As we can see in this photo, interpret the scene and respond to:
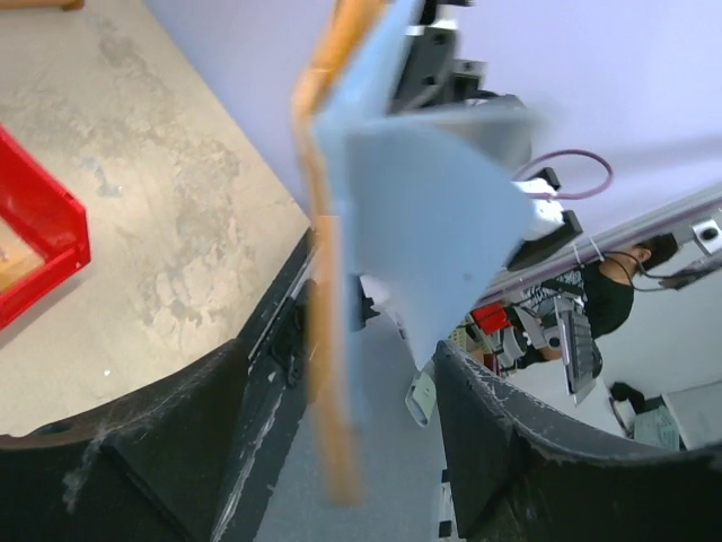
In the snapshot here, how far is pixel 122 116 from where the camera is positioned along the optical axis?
60.2cm

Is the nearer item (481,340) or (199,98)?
(199,98)

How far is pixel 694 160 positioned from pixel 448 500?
79.2 cm

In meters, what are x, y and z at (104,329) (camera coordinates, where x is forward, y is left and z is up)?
(0.463, 0.279, -0.058)

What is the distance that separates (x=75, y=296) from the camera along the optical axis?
451 mm

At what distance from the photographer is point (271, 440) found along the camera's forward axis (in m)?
0.581

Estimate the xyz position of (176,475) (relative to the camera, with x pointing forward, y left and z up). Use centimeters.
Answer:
(8.9, 3.9, -4.1)

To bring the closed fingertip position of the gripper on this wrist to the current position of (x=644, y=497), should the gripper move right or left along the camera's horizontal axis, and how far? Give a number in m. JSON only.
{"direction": "right", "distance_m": 0.037}

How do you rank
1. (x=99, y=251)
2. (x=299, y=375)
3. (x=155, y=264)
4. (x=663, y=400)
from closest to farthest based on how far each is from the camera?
1. (x=99, y=251)
2. (x=155, y=264)
3. (x=299, y=375)
4. (x=663, y=400)

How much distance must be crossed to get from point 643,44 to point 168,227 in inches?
30.05

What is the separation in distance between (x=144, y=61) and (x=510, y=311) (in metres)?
1.045

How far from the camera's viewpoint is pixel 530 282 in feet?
2.992

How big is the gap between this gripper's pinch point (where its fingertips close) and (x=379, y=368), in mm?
761

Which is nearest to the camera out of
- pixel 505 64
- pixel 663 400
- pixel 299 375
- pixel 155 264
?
pixel 155 264

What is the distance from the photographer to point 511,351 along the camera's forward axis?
5.224 ft

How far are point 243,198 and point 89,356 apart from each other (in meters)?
0.389

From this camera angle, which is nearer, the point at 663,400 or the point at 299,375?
the point at 299,375

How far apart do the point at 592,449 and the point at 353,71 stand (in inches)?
4.01

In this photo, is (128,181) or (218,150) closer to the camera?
(128,181)

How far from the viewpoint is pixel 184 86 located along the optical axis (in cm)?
74.6

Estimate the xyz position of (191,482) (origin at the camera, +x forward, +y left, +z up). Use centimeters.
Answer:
(9.7, 3.9, -4.6)

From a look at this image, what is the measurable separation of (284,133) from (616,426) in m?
2.956

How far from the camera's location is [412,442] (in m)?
0.879

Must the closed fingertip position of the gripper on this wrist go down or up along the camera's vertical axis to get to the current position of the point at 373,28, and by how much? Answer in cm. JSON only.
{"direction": "up", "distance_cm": 9.2}

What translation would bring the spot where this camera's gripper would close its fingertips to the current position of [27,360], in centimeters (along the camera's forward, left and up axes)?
(24.4, 29.8, -5.3)

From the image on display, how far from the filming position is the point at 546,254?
0.568 meters

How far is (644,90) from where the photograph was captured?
0.709m
